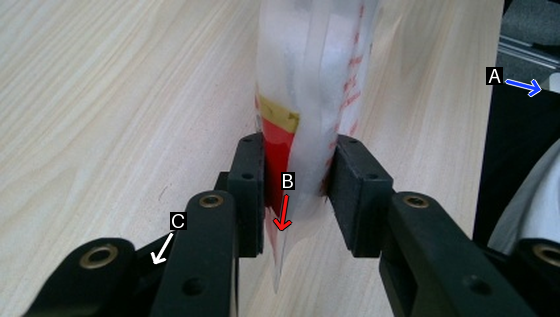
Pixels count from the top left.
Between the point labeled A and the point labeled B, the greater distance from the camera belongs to the point labeled A.
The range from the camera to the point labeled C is 6.9 centimeters.
